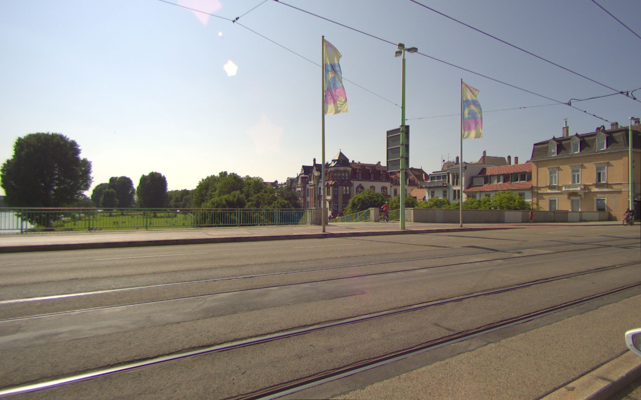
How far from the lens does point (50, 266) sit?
7.66m

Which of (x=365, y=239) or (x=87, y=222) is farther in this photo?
(x=87, y=222)

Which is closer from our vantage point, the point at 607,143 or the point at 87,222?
the point at 87,222

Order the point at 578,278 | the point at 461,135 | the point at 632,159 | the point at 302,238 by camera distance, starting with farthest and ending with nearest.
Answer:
the point at 632,159
the point at 461,135
the point at 302,238
the point at 578,278

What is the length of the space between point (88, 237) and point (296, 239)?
26.0 feet

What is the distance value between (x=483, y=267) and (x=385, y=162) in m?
14.7

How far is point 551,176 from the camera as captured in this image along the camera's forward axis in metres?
45.9

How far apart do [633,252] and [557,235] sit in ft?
22.8

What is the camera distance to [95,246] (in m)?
11.4

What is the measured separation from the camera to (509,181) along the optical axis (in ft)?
170

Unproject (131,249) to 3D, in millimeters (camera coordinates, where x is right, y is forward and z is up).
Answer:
(-6218, 10652, -1455)

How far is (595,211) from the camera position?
3904 cm

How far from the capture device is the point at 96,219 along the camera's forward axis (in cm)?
1605

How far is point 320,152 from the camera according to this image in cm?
1712

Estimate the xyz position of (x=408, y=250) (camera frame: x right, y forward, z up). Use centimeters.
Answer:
(255, 981, -138)

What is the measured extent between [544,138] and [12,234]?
5889cm

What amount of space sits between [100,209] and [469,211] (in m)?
27.6

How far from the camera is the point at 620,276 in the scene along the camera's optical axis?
6773 mm

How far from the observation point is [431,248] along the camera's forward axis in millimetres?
10362

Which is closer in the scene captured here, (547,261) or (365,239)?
(547,261)

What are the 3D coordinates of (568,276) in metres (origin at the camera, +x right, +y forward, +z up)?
(5.02, 6.72, -1.45)

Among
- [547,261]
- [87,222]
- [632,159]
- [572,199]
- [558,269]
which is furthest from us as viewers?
[572,199]

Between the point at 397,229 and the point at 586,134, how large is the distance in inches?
1523
